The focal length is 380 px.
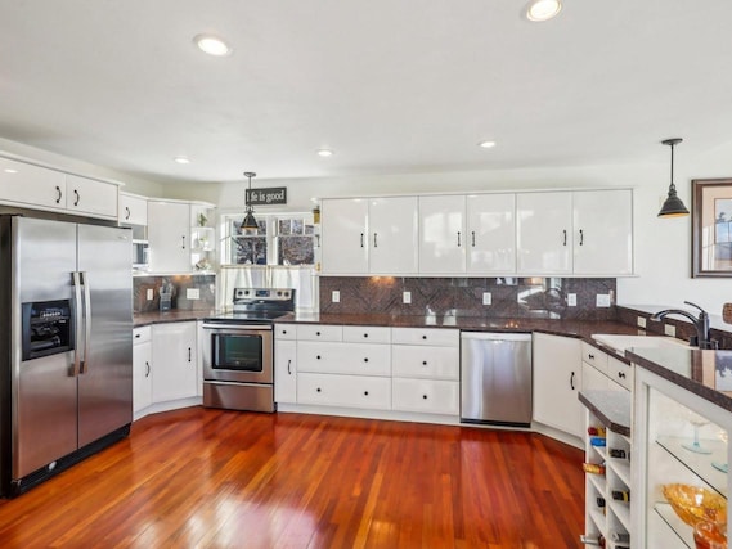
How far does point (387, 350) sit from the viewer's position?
11.4 feet

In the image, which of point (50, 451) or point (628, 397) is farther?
point (50, 451)

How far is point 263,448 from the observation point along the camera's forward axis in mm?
2957

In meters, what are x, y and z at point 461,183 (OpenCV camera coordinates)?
(0.98, -0.94, 3.97)

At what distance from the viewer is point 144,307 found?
163 inches

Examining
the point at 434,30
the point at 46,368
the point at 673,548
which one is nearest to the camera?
the point at 673,548

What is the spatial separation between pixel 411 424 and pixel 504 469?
955 millimetres

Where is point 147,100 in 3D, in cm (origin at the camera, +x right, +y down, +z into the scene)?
(-128, -102, 223)

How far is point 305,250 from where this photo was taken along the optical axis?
430 centimetres

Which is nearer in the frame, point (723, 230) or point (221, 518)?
point (221, 518)

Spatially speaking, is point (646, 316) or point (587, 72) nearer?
point (587, 72)

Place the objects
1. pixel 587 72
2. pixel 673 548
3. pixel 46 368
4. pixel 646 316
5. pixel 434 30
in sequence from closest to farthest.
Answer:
pixel 673 548 < pixel 434 30 < pixel 587 72 < pixel 46 368 < pixel 646 316

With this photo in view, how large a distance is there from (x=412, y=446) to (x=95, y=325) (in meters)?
2.55

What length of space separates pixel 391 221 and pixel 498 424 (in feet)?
6.83

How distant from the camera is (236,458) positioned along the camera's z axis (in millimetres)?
2792

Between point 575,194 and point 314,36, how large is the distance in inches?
110

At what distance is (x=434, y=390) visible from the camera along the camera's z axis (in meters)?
3.42

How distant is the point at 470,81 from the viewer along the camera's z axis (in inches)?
79.3

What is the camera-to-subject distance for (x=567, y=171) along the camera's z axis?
378 centimetres

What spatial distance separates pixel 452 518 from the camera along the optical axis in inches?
84.0

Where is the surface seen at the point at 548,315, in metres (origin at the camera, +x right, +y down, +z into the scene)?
(1.77, 0.40, 3.75)

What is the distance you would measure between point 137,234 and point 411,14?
3515 mm

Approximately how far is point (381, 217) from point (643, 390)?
2.85 meters
